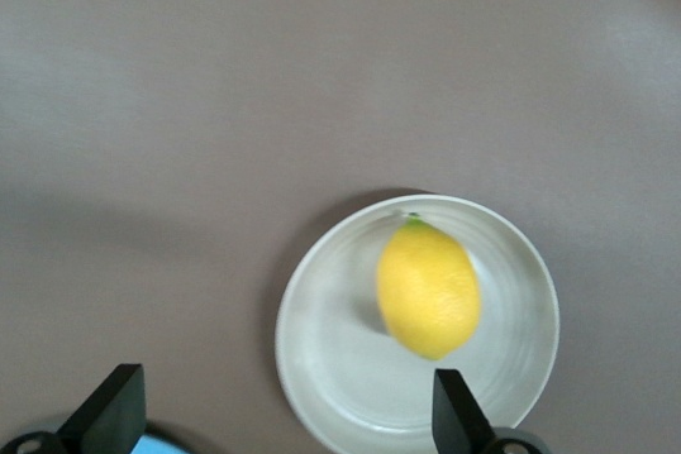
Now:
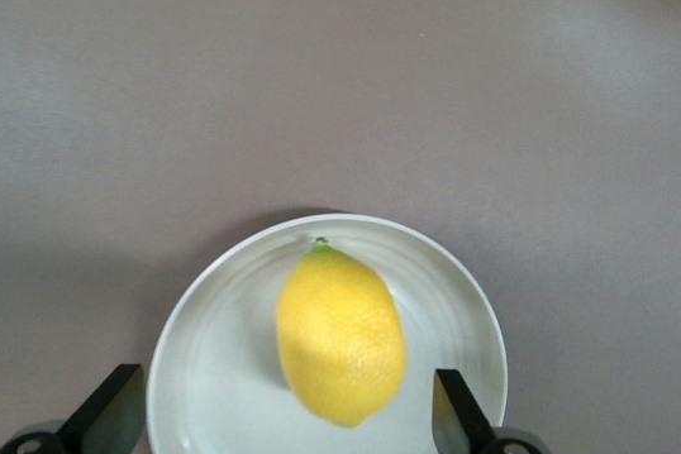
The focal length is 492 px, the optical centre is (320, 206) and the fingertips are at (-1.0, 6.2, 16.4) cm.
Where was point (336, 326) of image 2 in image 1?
[430, 281]
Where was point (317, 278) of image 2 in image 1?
[413, 245]
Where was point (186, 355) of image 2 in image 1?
[303, 302]
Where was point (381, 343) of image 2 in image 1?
[464, 295]
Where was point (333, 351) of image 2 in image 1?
[428, 299]
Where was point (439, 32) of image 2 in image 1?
[513, 40]
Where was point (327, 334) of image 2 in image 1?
[423, 287]
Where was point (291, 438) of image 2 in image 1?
[382, 369]
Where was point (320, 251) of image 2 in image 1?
[414, 223]
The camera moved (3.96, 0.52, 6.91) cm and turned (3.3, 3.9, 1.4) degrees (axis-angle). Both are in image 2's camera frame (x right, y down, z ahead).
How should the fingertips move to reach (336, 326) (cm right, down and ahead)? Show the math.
Same point in image 1: (430, 281)
Lens distortion: small
Corrected for the turn = (430, 281) rotated by (-3.3, -3.9, -1.4) degrees = (398, 307)
Disparity in x = 398 - 336 = 62 px
Pixels from centre = 398 - 320 = 78 px
Depth = (focal length · move right - pixels from centre · move ahead) / disparity = (492 · 3.96 - 78 · 6.91) / 62 = (1948.32 - 538.98) / 62 = 1409.34 / 62 = 22.7 cm
Right of the camera = (x - centre x) · depth / focal length = (336 - 320) · 22.7 / 492 = 0.7 cm
Down from the camera = (y - centre y) · depth / focal length = (326 - 206) · 22.7 / 492 = 5.5 cm
From the fingertips = (right, down, depth) - fingertips = (0.7, 5.5, 22.7) - (-1.0, 6.2, 16.4) = (1.7, -0.7, 6.3) cm
Would closing now pinch that exact spot? no
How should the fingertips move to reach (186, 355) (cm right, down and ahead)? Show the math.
Same point in image 1: (303, 302)
Lens distortion: small
Corrected for the turn = (303, 302) rotated by (-3.3, -3.9, -1.4) degrees = (272, 333)
Disparity in x = 272 - 186 = 86 px
Pixels from centre = 272 - 320 = -48 px
Depth = (focal length · move right - pixels from centre · move ahead) / disparity = (492 · 3.96 - (-48) · 6.91) / 86 = (1948.32 - (-331.68)) / 86 = 2280 / 86 = 26.5 cm
Right of the camera = (x - centre x) · depth / focal length = (186 - 320) · 26.5 / 492 = -7.2 cm
Down from the camera = (y - centre y) · depth / focal length = (355 - 206) · 26.5 / 492 = 8.0 cm
From the fingertips = (right, down, depth) - fingertips = (-7.2, 8.0, 26.5) - (-1.0, 6.2, 16.4) = (-6.2, 1.8, 10.1) cm
Would closing now pinch that exact spot? no
